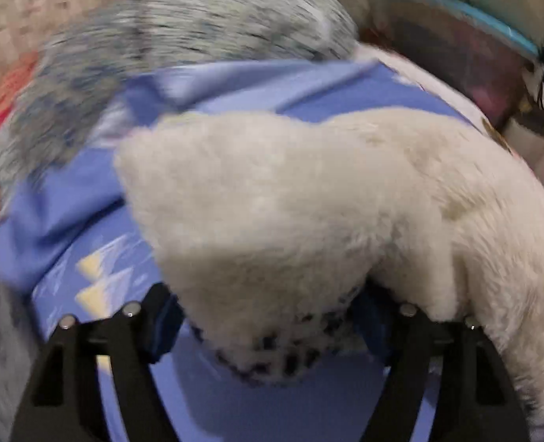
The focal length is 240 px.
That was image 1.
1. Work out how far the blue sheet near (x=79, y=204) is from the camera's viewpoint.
20.6 cm
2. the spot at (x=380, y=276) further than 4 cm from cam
yes
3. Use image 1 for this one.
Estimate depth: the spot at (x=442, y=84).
26.9 cm
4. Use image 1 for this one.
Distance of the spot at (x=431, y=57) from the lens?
28.6 cm
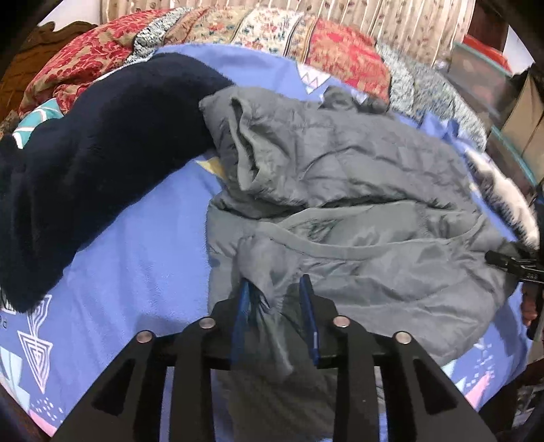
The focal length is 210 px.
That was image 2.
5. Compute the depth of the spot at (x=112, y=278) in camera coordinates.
15.7 cm
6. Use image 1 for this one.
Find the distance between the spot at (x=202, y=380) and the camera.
13.8 cm
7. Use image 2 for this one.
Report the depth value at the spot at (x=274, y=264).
13.9 cm
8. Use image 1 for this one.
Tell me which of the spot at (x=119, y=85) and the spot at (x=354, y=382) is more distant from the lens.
the spot at (x=119, y=85)
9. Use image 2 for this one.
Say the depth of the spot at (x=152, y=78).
19.2 cm
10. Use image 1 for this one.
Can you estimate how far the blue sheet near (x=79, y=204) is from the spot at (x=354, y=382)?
30.2 cm
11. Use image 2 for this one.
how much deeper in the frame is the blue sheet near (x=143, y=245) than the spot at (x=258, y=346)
6.0 cm
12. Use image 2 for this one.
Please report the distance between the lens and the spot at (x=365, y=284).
14.0 cm
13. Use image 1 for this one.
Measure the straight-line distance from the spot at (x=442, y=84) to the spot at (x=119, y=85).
47.3 cm
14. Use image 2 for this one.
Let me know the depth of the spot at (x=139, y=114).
18.1 cm
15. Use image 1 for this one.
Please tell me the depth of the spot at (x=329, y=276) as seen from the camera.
7.5 cm
